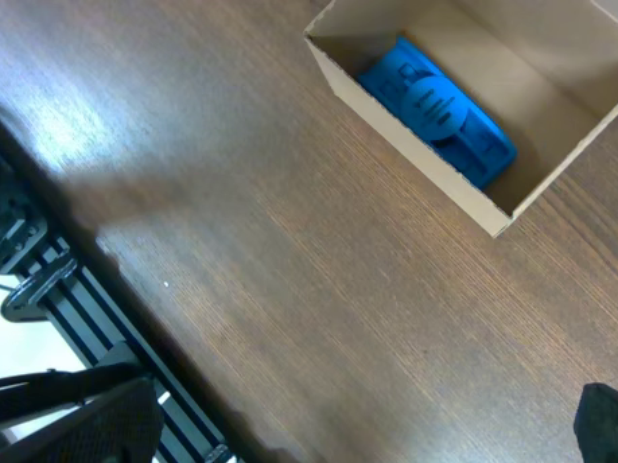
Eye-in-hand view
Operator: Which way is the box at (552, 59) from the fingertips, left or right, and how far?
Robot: 5.7 inches right
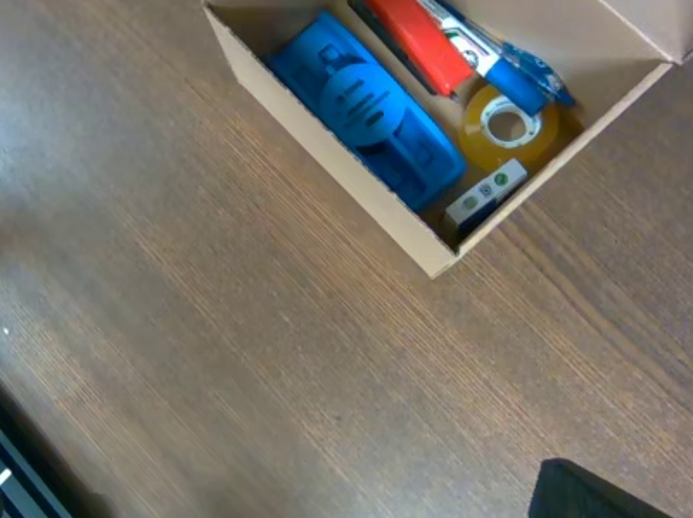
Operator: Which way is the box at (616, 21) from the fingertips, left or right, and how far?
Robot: 6.5 inches right
